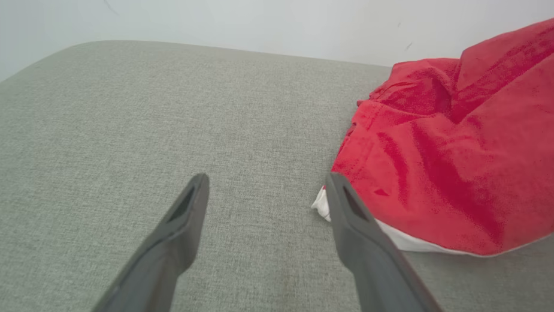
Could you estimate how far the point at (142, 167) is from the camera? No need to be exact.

9 in

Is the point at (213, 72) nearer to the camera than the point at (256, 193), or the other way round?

the point at (256, 193)

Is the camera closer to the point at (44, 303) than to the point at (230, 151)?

yes

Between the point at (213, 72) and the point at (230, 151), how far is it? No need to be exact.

6 in

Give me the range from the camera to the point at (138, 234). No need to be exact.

7 in

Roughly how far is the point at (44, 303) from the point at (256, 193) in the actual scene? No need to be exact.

5 in

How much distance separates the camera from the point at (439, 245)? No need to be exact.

7 in

